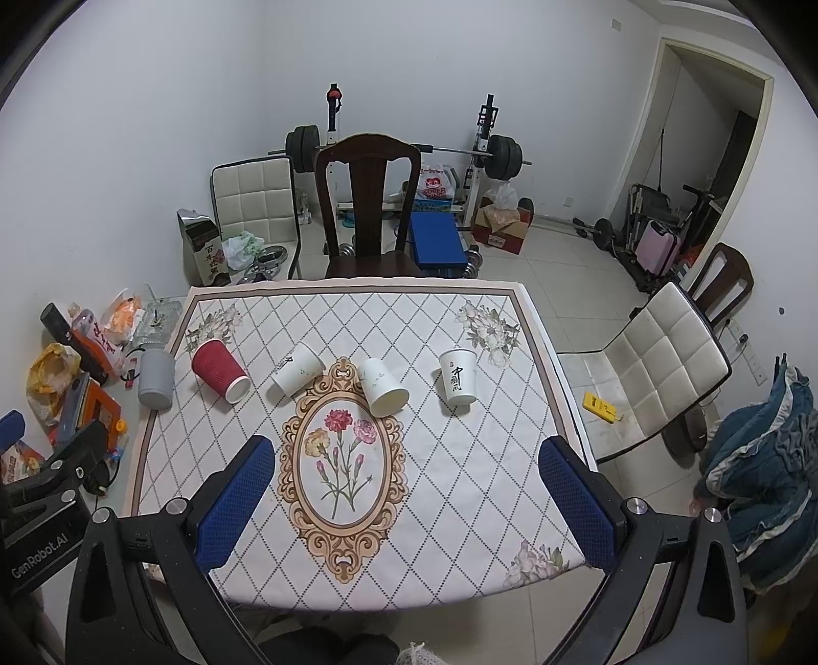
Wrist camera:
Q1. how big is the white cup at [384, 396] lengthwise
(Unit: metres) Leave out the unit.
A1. 0.102

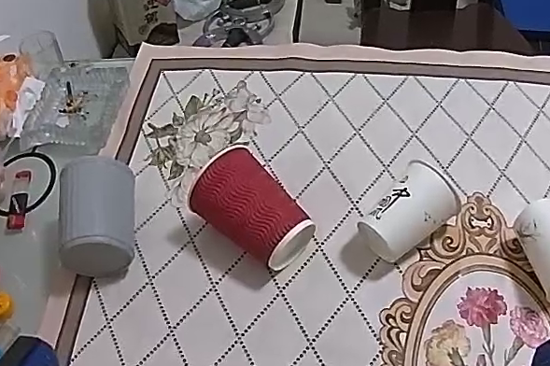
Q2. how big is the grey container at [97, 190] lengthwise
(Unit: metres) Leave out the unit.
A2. 0.126

